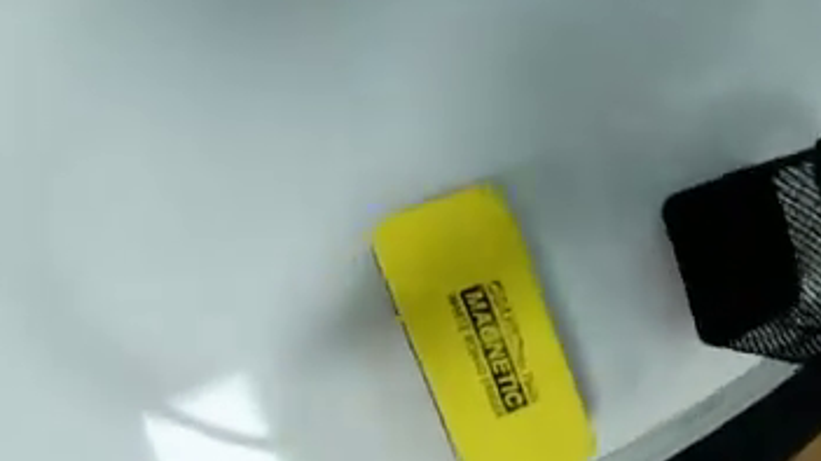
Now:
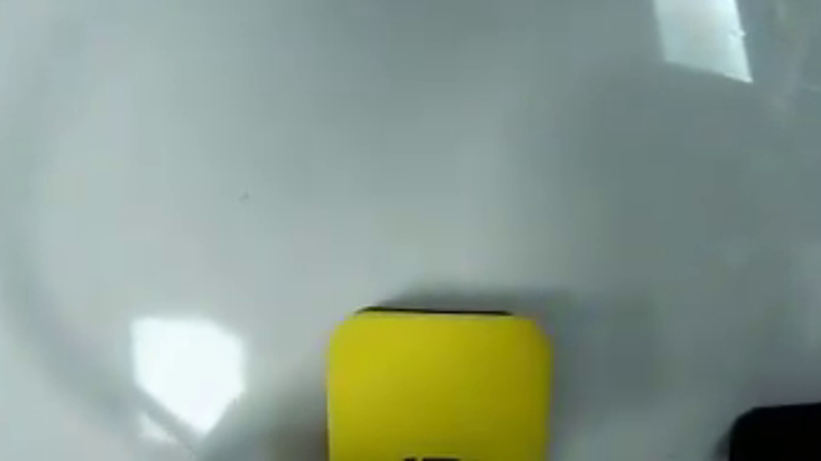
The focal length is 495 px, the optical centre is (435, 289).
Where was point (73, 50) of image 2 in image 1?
[76, 146]
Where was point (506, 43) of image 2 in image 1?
[397, 23]
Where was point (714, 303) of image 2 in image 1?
[606, 133]
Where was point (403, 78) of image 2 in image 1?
[340, 72]
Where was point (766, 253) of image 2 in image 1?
[630, 88]
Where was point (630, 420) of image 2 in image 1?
[584, 230]
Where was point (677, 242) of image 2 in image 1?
[562, 104]
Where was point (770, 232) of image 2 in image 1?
[628, 73]
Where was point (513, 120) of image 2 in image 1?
[422, 70]
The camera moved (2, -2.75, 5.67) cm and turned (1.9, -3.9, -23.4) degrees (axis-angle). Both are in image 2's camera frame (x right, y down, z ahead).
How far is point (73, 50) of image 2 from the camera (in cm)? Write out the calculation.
In image 1: (76, 146)
Lens distortion: too large to triangulate
Depth by eye: about 12.8 cm
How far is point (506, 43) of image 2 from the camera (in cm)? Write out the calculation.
In image 1: (397, 23)
Lens distortion: too large to triangulate
Depth by eye: about 13.3 cm
